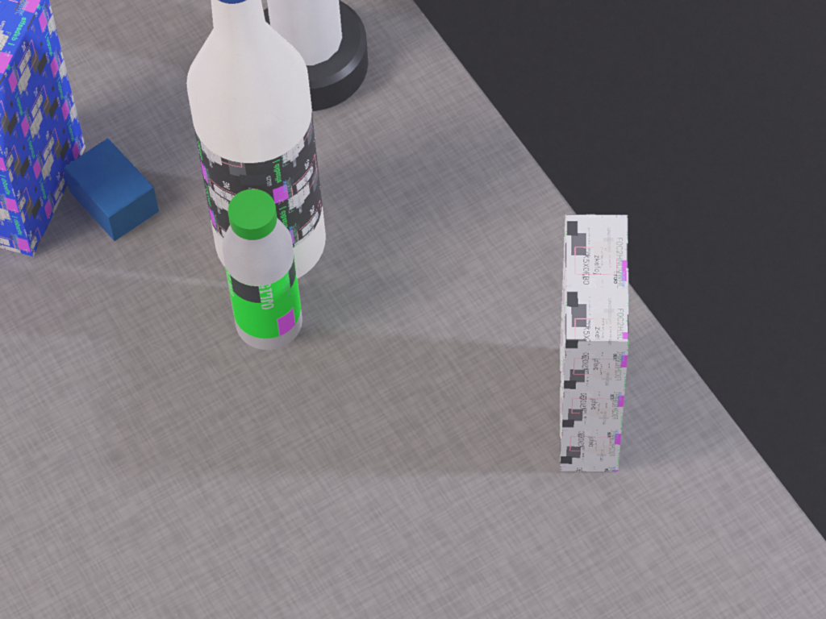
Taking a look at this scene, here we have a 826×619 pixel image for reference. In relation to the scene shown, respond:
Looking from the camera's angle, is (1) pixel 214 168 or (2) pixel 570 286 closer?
(2) pixel 570 286

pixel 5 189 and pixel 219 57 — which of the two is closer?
pixel 219 57

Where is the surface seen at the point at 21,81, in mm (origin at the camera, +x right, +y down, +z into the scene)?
(-252, -147, 1674)

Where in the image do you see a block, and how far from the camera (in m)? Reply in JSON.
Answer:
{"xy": [111, 189], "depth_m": 1.773}

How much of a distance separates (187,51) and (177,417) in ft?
0.98

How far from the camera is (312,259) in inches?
69.54

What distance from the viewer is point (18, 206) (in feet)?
5.68

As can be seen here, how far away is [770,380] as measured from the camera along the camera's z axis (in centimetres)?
258.6

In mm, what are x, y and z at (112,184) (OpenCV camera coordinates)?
(-205, -85, 1775)

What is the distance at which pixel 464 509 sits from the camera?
5.503 feet

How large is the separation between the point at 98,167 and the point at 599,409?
1.328 ft

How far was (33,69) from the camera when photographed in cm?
169.0

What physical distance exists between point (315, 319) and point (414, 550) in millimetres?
185

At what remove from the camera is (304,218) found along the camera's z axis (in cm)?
171.8

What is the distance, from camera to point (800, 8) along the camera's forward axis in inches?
110.98

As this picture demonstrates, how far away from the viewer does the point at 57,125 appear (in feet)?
5.78

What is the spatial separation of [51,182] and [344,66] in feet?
0.72

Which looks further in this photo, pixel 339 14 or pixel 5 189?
pixel 339 14
